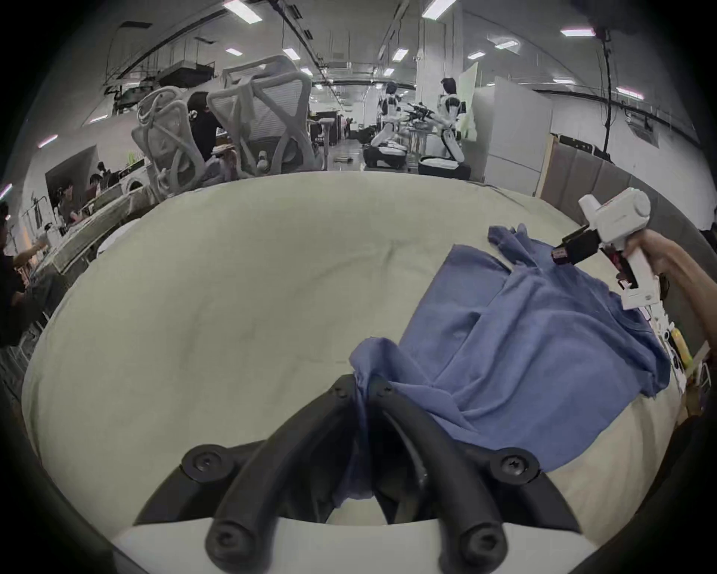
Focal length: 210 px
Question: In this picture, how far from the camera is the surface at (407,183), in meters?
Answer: 0.634 meters

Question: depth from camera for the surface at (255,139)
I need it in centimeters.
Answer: 79.1 centimeters

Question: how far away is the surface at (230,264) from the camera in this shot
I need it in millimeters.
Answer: 277 millimeters

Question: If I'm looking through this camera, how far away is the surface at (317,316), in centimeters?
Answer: 21.2 centimeters

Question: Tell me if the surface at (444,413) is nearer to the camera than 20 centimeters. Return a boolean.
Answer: True

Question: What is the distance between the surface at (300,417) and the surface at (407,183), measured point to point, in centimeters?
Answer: 70.8 centimeters

